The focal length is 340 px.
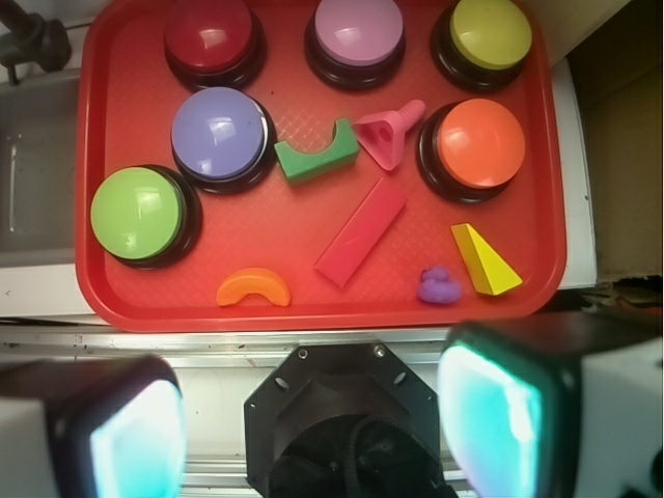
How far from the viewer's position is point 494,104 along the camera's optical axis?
26.6cm

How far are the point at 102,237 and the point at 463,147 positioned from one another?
288mm

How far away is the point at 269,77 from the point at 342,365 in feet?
0.833

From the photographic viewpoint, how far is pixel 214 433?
294mm

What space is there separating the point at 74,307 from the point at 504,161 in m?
0.391

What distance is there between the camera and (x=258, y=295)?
0.952ft

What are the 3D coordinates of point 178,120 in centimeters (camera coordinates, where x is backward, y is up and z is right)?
(-26.0, 10.3, -10.6)

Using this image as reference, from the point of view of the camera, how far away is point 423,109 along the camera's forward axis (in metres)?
0.283

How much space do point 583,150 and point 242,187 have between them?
33.9 centimetres

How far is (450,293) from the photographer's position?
271mm

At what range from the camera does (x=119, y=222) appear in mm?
255

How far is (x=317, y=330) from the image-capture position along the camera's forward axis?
285 mm

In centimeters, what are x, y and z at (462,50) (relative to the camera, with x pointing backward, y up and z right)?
(-27.3, 17.0, 12.2)

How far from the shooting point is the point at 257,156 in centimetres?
26.8

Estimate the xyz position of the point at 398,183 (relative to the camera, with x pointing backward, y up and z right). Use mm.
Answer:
(-296, 61, 72)

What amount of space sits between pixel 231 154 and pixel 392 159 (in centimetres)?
12.9

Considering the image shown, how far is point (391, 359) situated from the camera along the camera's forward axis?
0.880 ft

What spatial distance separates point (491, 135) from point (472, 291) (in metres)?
0.128
